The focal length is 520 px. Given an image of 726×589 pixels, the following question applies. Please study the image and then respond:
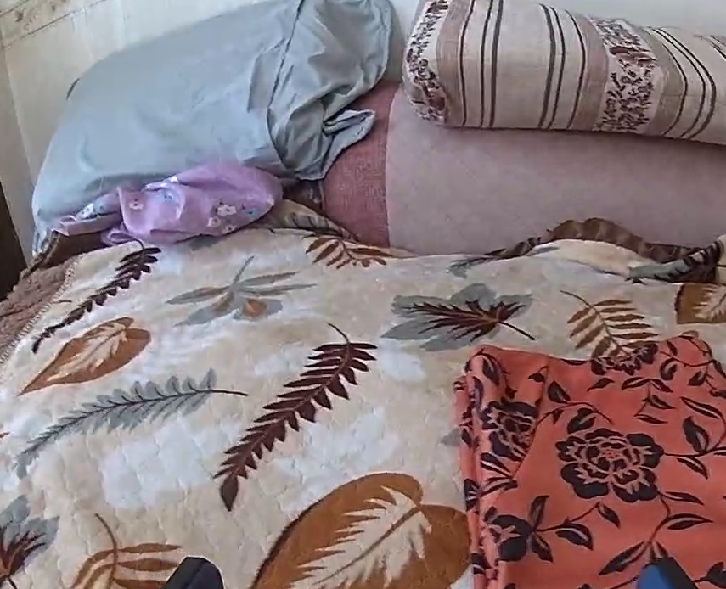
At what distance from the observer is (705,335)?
1.655 feet

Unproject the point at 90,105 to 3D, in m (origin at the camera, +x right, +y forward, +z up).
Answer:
(-0.522, 0.864, 0.388)

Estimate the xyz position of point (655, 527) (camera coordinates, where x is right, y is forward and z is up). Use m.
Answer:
(0.175, 0.253, -0.133)

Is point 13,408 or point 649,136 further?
point 649,136

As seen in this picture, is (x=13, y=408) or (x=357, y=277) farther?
(x=357, y=277)

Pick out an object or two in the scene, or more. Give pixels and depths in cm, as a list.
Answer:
- leaf-print blanket (342, 376): 47.7 cm

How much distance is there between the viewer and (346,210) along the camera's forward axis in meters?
0.75

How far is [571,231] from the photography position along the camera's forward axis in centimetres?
66.6

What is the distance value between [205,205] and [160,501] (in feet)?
1.40

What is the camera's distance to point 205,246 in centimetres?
71.6

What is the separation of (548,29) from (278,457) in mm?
596

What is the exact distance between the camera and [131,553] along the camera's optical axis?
12.32 inches

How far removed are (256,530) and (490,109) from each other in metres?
0.55

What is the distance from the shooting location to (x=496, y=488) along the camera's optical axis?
0.29 meters

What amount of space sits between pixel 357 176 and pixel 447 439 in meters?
0.45

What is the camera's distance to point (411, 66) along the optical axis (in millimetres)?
606

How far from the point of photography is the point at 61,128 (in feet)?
2.87

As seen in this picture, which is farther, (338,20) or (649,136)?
(338,20)
